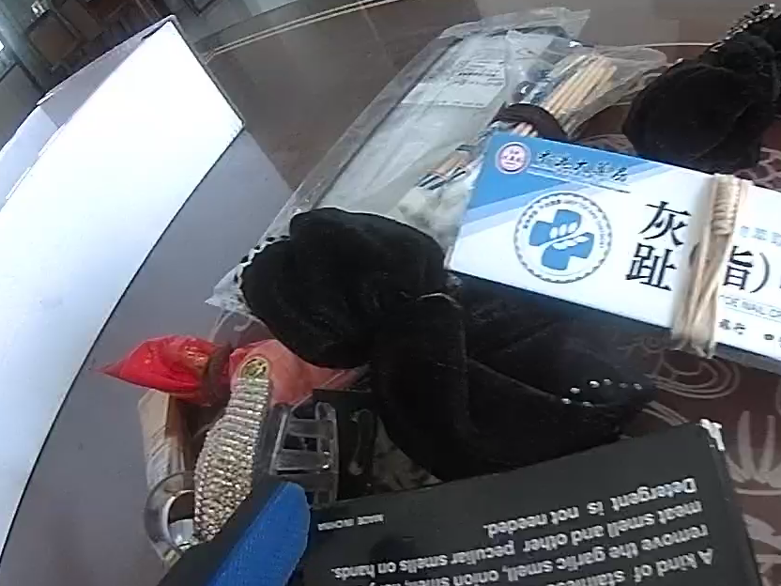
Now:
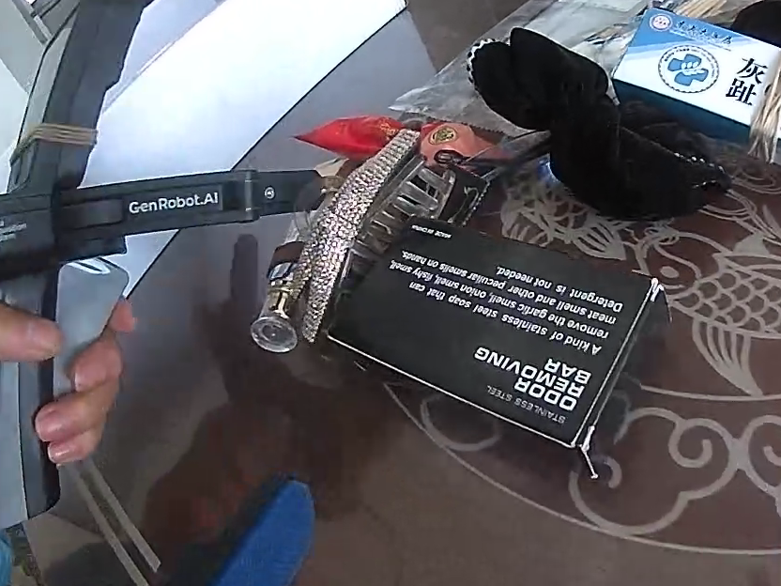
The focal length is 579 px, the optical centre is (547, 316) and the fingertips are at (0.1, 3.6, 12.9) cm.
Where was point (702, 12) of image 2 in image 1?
[584, 95]
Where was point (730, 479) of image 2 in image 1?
out of view
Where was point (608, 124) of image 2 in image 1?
[443, 364]
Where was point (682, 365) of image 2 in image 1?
out of view
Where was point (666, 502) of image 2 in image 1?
out of view
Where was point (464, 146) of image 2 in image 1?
[281, 387]
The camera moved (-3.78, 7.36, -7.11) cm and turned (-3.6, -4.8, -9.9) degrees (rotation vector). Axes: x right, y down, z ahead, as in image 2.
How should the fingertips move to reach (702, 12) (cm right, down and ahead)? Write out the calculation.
In image 1: (584, 95)
Lens distortion: too large to triangulate
Depth ≈ 28.2 cm
Right of the camera ≈ 8.6 cm
Down from the camera ≈ -16.9 cm
From the fingertips = (right, down, depth) − fingertips = (8.6, -16.9, 28.2) − (0.1, 3.6, 12.9) = (8.5, -20.5, 15.3) cm
Would closing now pinch that exact spot? no
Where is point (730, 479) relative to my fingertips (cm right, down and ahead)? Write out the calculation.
In image 1: out of view, so can't triangulate
Depth ≈ 16.8 cm
Right of the camera ≈ 5.7 cm
Down from the camera ≈ 5.0 cm
From the fingertips = (right, down, depth) − fingertips = (5.7, 5.0, 16.8) − (0.1, 3.6, 12.9) = (5.6, 1.4, 3.9) cm
Would closing now pinch that exact spot? no
